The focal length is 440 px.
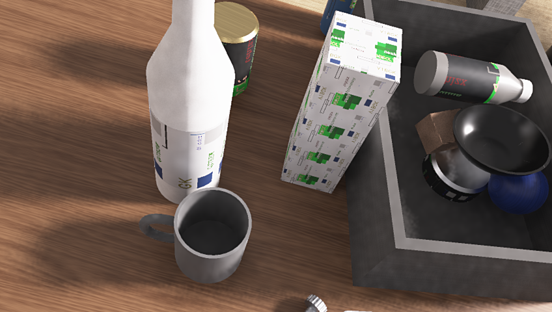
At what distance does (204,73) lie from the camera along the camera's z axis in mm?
349

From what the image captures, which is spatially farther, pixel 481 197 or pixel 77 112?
pixel 481 197

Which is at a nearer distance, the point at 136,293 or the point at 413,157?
the point at 136,293

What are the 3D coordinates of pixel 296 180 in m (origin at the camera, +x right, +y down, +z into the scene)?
(0.026, 0.031, 0.550)

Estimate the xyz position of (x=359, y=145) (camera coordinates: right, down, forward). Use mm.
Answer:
(90, -11, 469)

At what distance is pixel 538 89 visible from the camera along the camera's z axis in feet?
1.948

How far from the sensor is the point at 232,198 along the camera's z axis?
0.450m

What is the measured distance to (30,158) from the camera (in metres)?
0.512

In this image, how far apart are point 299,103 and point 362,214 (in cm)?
20.8

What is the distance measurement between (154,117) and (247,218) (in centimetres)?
13.4

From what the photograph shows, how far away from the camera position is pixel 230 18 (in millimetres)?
541

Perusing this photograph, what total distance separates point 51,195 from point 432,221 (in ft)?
1.514

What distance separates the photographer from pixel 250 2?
734 mm

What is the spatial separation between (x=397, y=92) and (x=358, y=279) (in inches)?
12.59

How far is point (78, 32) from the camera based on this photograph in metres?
0.629

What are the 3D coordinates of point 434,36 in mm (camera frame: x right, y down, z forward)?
(240, -181, 662)

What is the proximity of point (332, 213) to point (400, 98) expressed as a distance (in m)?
0.237

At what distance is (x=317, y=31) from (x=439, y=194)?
331 mm

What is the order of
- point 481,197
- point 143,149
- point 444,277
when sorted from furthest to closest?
point 481,197 > point 143,149 > point 444,277

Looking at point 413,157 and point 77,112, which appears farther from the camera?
point 413,157

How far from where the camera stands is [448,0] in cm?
206.3

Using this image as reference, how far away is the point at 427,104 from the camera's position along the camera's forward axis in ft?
2.216

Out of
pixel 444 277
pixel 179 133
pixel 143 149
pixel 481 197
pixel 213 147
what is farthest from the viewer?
pixel 481 197
